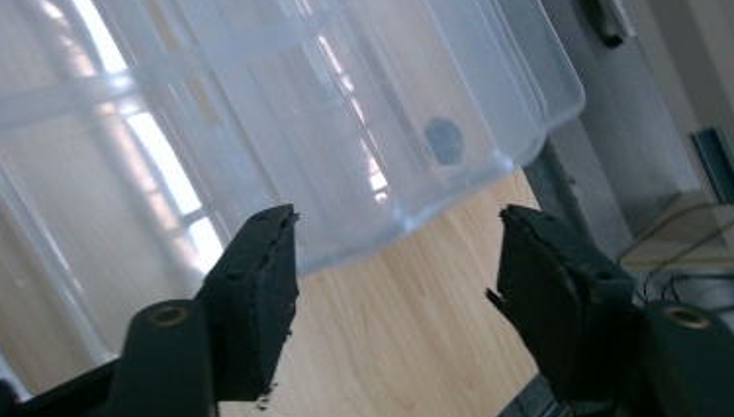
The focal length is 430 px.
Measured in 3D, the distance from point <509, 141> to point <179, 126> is 32.5 cm.
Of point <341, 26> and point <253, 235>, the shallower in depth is point <253, 235>.
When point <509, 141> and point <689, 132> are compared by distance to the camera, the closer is point <509, 141>.
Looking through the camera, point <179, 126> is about 30.6 cm away.
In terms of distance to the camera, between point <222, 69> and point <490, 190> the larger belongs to point <490, 190>.
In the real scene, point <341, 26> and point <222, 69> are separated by 12.0 cm, point to point.
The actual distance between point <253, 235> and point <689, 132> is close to 136.3 cm.
